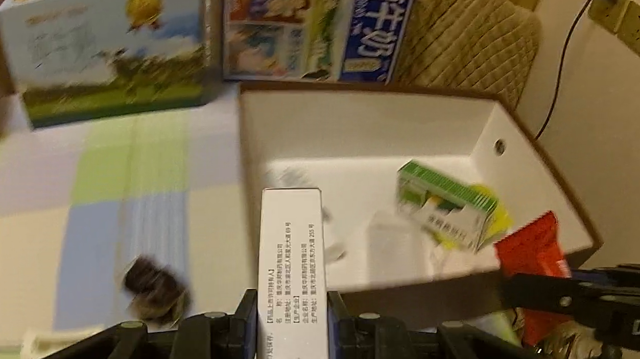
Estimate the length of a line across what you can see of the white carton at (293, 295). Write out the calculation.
Actual size ≈ 2.5 cm
Edge pixels: (257, 295), (326, 295)
Size in the image = 326 − 257 = 69 px
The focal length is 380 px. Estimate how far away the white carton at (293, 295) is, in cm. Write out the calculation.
Depth = focal length × actual size ÷ size in the image = 380 × 2.5 ÷ 69 = 13.8 cm
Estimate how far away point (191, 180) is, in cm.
44.4
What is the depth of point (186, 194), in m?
0.430
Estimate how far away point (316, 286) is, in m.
0.139
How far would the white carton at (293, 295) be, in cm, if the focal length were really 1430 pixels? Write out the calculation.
Depth = focal length × actual size ÷ size in the image = 1430 × 2.5 ÷ 69 = 51.8 cm
